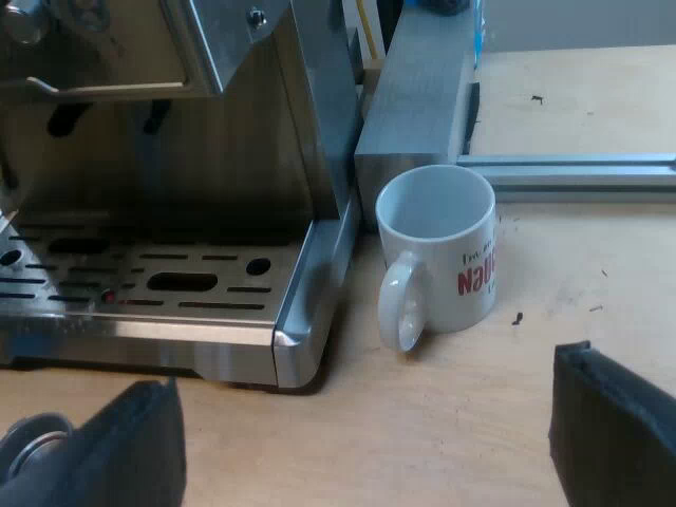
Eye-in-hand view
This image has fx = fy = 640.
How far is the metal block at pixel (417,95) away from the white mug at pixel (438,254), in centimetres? ~20.6 cm
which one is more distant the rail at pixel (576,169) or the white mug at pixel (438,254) The rail
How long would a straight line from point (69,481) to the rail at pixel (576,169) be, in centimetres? ~52.8 cm
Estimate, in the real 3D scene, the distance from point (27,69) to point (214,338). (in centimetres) ~20.0 cm
